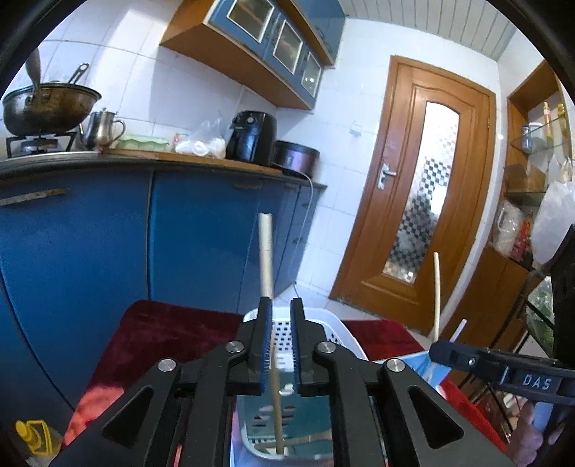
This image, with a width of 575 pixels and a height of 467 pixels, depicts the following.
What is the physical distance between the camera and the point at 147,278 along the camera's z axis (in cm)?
49.0

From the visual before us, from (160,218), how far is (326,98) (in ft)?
4.777

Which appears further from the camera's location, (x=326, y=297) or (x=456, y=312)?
(x=326, y=297)

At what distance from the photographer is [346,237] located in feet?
4.912

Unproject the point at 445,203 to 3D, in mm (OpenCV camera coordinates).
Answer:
(1058, -277, 1149)

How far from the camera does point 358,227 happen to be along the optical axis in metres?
1.442

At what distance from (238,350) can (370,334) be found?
1.308 ft

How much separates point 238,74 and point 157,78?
0.469 metres

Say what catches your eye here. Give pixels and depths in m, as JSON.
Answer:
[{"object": "wooden door", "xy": [413, 197], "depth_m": 1.247}, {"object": "wooden spoon handle", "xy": [266, 258], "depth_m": 0.138}]

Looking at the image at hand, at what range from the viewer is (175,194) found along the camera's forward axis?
1.597ft

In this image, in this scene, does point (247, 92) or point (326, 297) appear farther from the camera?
point (326, 297)

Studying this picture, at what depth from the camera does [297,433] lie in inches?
6.39

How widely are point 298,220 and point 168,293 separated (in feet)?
2.905

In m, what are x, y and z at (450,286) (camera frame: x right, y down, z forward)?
(1.158, 0.278, 1.203)

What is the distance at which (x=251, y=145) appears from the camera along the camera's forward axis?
0.958 meters

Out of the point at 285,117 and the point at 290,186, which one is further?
the point at 285,117

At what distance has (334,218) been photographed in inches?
59.38

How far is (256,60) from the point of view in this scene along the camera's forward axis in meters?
0.746
